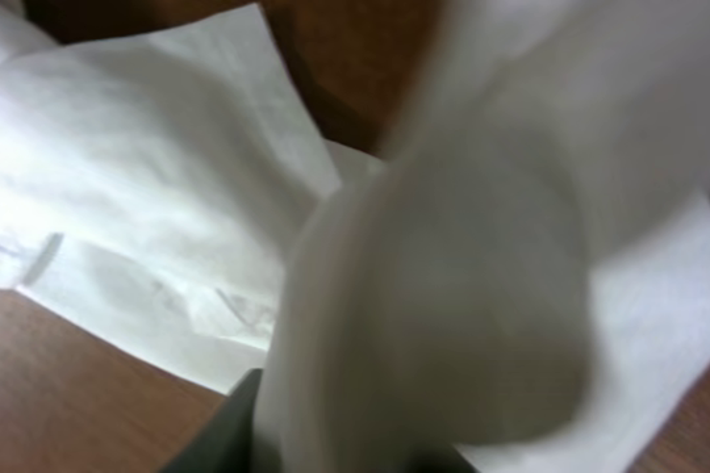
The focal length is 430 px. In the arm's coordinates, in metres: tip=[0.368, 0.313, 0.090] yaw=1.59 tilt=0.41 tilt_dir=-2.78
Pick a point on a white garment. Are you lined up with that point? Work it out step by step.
White garment: at (121, 172)
Where the gripper would land: (346, 306)
Gap right in the image ≈ -0.077 m
Gap up in the image ≈ 0.054 m
Image right, in the arm's axes = (cos(yaw), sin(yaw)) = (cos(1.59), sin(1.59)) = (-0.019, 1.000)
Image up, in the arm's axes = (-sin(yaw), cos(yaw)) = (-1.000, -0.019)
Move = gap right × image right + gap up × image up = -0.077 × (-0.019, 1.000) + 0.054 × (-1.000, -0.019) = (-0.053, -0.078) m
Target = tip + move = (0.368, 0.313) + (-0.053, -0.078) = (0.315, 0.235) m
Length of the move = √((-0.053)² + (-0.078)²) = 0.094 m
Lined up (within 0.02 m)? 0.094 ≥ 0.02, so no
